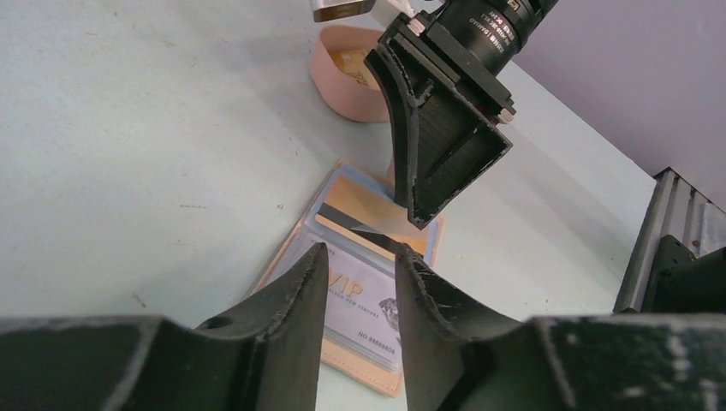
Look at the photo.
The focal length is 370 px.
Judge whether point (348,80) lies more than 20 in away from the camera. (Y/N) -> N.
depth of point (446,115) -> Maybe 231 mm.
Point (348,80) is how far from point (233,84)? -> I'd say 101 mm.
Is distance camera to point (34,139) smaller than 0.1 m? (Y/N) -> N.
